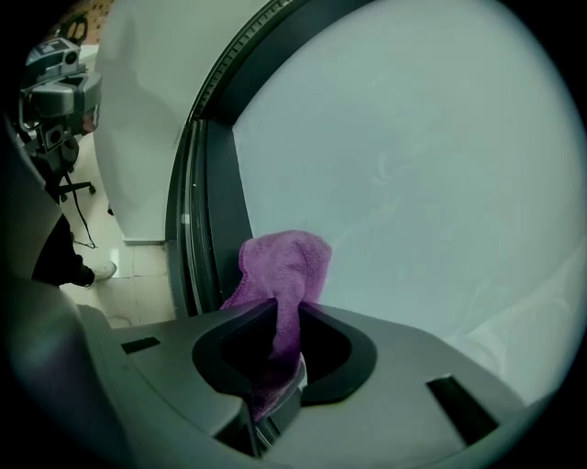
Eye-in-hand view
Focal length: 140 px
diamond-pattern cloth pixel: Not in the image
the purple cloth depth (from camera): 118 mm
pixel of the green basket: Not found
